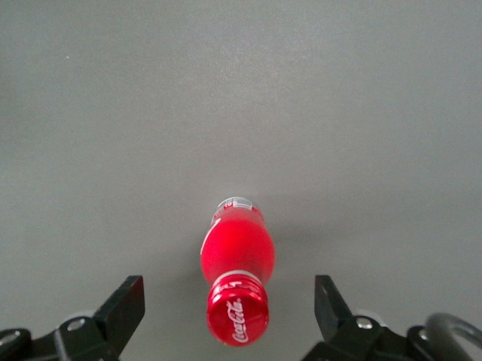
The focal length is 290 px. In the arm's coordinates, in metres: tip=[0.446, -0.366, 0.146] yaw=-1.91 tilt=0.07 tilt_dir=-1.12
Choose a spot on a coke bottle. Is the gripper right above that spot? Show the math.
Coke bottle: pixel (236, 252)
Where the gripper would land: (226, 280)
Offset right in the picture ≈ 0.006 m
Offset up in the picture ≈ 0.013 m
Picture right, in the arm's axes = (cos(yaw), sin(yaw)) = (cos(-1.91), sin(-1.91)) = (-0.333, -0.943)
Picture up, in the arm's axes = (-sin(yaw), cos(yaw)) = (0.943, -0.333)
Move = offset right × picture right + offset up × picture up = 0.006 × (-0.333, -0.943) + 0.013 × (0.943, -0.333) = (0.010, -0.010) m
Target = tip + move = (0.446, -0.366) + (0.010, -0.010) = (0.456, -0.376) m
Distance to move = √(0.010² + (-0.010)²) = 0.014 m
Lined up (within 0.02 m)? 0.014 < 0.02, so yes
